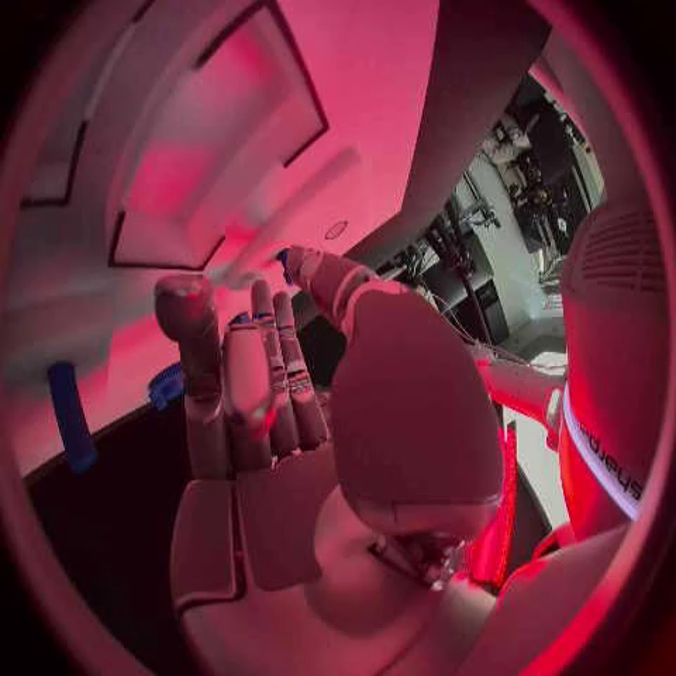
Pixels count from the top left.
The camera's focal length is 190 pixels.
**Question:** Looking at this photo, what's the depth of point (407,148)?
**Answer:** Close to 10.8 centimeters.

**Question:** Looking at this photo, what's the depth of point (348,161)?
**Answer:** Close to 9.4 centimeters.

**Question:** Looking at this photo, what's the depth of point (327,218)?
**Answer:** Close to 13.9 centimeters.

